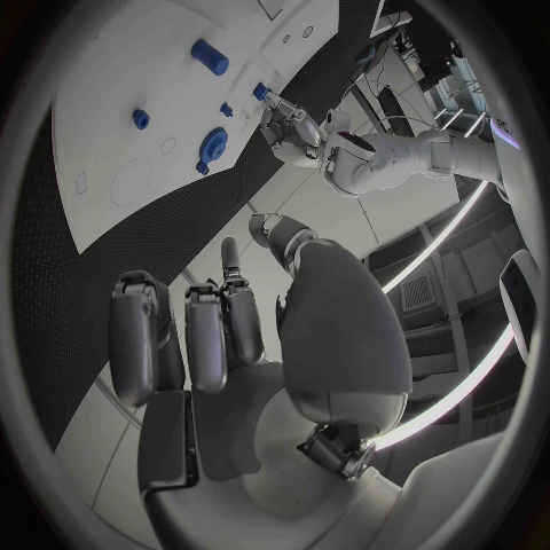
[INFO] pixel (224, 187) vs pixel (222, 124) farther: Pixel (224, 187).
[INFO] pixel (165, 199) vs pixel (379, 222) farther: Pixel (379, 222).
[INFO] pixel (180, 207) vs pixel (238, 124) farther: Pixel (180, 207).
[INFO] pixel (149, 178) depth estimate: 15.5 centimeters.
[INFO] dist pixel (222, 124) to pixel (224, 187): 24.6 centimeters.
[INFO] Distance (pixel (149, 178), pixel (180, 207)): 15.2 centimeters.
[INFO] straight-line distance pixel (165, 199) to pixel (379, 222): 136.1 centimeters.
